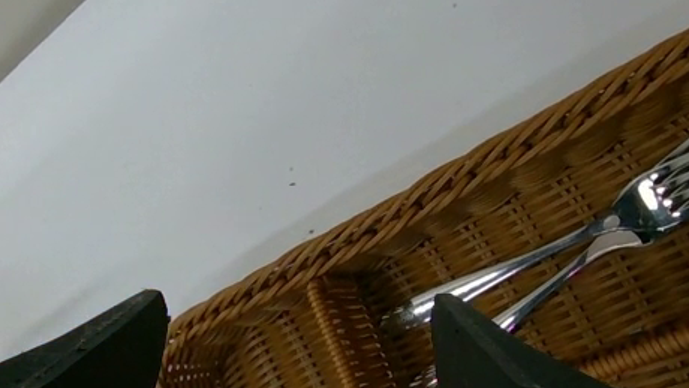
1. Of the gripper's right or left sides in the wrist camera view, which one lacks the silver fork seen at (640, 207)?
left
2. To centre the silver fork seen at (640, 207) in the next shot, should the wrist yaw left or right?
right
